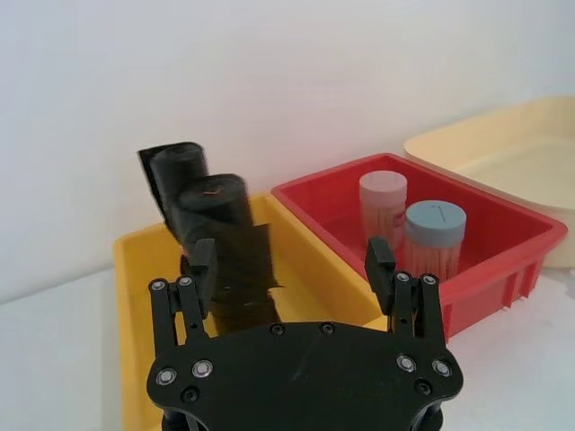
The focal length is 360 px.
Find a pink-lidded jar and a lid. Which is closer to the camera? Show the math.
Pink-lidded jar: pixel (390, 199), depth ≈ 37.4 cm
Lid: pixel (424, 229), depth ≈ 30.9 cm
Comparison: 30.9 < 37.4
Closer to the camera: lid
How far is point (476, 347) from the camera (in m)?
0.301
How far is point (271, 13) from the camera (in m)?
0.411
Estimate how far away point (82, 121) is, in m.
0.360
